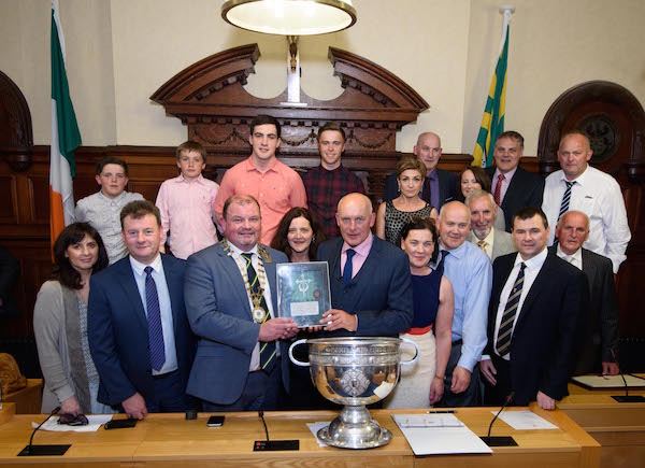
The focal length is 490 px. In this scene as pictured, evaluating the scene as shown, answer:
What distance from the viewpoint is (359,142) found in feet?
16.2

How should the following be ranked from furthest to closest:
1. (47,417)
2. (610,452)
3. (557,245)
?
(557,245) > (610,452) > (47,417)

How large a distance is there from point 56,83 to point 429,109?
11.8 feet

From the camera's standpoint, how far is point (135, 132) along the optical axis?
4836 millimetres

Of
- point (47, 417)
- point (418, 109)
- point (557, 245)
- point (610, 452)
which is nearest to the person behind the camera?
point (47, 417)

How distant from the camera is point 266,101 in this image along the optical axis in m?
4.86

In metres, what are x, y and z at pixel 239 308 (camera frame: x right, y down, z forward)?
(-0.39, 0.35, 2.30)

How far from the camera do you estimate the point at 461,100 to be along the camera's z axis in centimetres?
511

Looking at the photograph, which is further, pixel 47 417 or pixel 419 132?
pixel 419 132

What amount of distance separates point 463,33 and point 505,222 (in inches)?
85.4

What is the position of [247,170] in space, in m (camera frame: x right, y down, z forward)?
(-0.54, -0.46, 3.56)

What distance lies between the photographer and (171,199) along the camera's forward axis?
384 cm

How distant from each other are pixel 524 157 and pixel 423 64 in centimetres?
158

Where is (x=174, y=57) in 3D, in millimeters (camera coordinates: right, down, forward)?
(-1451, -1731, 4824)

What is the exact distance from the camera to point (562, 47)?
5512mm

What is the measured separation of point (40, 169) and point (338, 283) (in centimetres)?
399

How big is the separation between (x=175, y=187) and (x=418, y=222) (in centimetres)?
206

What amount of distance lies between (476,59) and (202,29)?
2.95 meters

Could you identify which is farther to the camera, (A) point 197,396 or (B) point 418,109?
(B) point 418,109

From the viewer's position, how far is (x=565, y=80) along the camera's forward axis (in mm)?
5539

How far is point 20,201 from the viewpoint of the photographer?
503cm

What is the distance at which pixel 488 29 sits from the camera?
17.7ft

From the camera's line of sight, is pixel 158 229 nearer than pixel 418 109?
Yes
